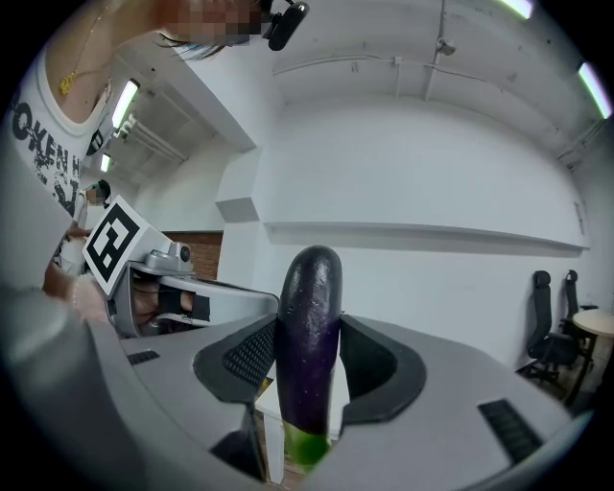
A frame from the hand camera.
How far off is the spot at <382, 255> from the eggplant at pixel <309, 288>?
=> 107.3 centimetres
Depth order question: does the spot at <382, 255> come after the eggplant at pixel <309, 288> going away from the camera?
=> yes
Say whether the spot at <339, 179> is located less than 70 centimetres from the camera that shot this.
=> no
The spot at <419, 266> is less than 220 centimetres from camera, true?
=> yes
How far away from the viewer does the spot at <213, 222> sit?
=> 141.9 centimetres
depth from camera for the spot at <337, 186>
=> 106.2 centimetres
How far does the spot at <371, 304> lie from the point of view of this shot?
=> 98.4 centimetres
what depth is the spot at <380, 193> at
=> 96.4 centimetres
